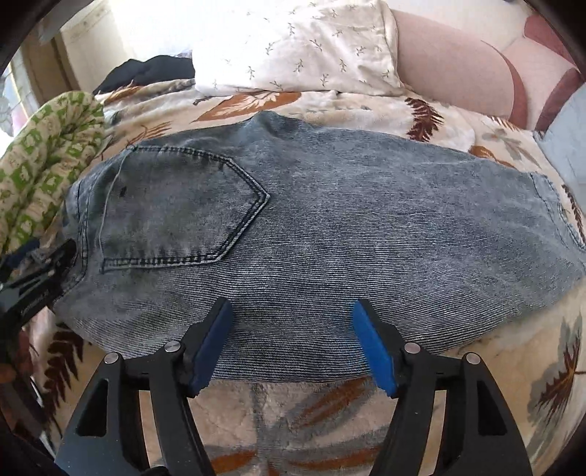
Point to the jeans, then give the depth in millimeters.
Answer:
(322, 238), 141 millimeters

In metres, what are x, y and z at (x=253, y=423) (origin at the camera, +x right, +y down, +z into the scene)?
(-0.020, 0.097, 0.092)

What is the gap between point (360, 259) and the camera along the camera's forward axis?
133 millimetres

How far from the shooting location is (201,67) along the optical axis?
0.971 feet

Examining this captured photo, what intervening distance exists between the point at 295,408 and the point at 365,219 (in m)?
0.127

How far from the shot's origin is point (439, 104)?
304 millimetres

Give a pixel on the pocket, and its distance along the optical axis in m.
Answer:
(176,212), 0.143 m

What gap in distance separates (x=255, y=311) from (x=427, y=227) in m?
0.133

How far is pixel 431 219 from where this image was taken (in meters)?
0.148

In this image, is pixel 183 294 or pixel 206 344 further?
pixel 183 294

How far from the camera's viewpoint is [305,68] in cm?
27.7

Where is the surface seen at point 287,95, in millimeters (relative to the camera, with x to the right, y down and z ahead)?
(-7, -236, 302)

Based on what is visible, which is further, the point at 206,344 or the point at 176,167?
the point at 176,167

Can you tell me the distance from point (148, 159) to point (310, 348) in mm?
185

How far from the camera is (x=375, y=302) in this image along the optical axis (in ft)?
0.386

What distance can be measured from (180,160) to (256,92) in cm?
24.5

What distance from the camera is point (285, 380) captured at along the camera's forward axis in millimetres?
102

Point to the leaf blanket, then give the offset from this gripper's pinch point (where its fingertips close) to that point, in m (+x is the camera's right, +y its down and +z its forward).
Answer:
(293, 414), offset (0.000, 0.054, -0.035)

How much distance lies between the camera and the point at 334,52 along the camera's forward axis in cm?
25.5

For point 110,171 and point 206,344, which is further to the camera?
point 110,171
